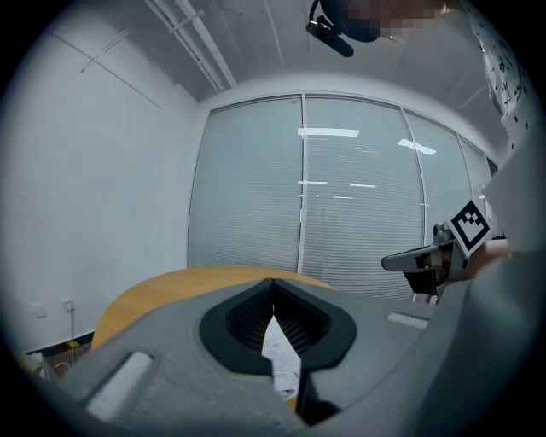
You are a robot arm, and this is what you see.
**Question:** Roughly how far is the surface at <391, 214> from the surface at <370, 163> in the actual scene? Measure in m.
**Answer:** Somewhere around 0.447 metres.

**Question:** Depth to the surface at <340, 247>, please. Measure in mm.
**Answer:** About 879 millimetres from the camera.

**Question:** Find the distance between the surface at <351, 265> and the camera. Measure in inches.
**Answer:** Estimated at 33.5 inches.

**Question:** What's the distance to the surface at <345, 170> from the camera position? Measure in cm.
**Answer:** I'd say 91.0 centimetres.

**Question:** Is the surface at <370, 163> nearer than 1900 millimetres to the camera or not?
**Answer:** yes

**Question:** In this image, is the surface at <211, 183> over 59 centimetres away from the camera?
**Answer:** yes

